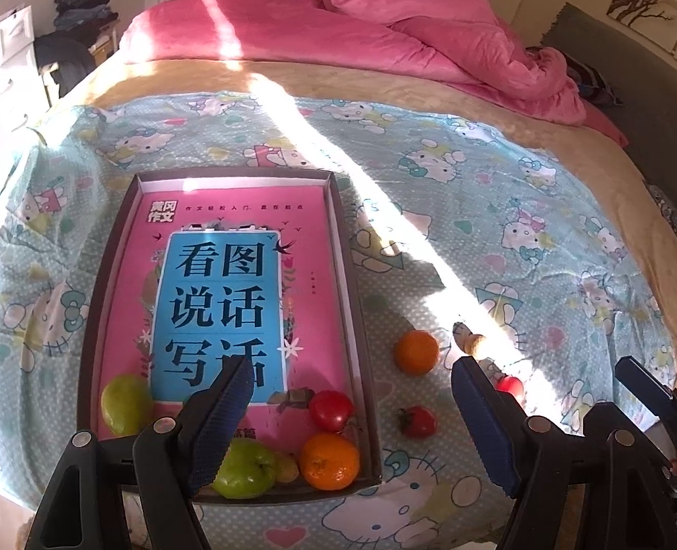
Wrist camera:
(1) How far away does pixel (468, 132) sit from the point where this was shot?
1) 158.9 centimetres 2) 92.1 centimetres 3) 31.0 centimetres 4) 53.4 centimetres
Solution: 4
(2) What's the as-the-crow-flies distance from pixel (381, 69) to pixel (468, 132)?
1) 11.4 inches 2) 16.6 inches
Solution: 1
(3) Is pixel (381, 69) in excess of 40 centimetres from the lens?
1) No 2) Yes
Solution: 2
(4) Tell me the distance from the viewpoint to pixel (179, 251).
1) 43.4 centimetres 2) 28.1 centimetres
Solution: 2
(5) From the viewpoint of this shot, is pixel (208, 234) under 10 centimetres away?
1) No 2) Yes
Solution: 1
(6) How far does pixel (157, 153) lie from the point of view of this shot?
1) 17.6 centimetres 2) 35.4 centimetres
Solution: 2
